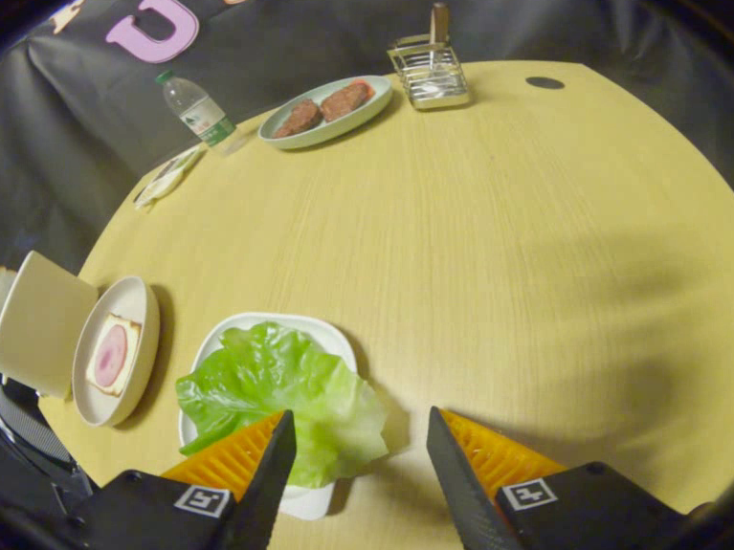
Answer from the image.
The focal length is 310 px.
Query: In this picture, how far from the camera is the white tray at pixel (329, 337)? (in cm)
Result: The camera is 18.3 cm from the white tray at pixel (329, 337).
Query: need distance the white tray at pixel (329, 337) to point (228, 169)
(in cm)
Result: Somewhere around 39.8 cm.
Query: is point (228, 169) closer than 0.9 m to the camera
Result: yes
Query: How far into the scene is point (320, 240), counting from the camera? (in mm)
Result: I'd estimate 259 mm.
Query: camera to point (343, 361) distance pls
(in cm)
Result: Close to 16.2 cm.
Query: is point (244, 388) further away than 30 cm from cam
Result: no
